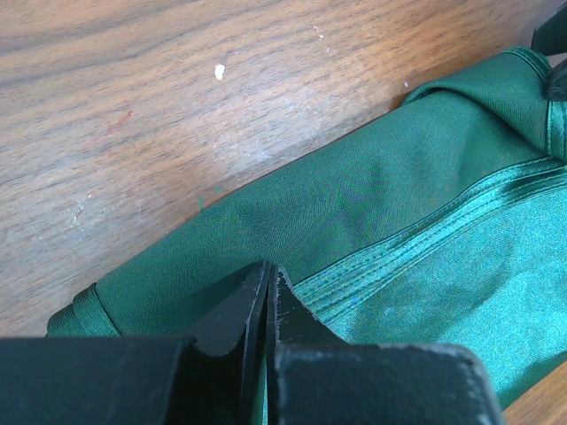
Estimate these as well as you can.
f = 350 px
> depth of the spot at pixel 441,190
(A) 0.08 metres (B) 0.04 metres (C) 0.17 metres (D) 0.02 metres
C
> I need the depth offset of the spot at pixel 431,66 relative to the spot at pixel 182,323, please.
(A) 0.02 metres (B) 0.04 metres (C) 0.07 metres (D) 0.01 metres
B
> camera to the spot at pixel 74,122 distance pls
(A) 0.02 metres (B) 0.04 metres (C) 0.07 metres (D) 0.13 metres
D
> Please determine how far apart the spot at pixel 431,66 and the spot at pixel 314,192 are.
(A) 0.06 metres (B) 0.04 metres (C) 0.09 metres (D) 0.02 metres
C
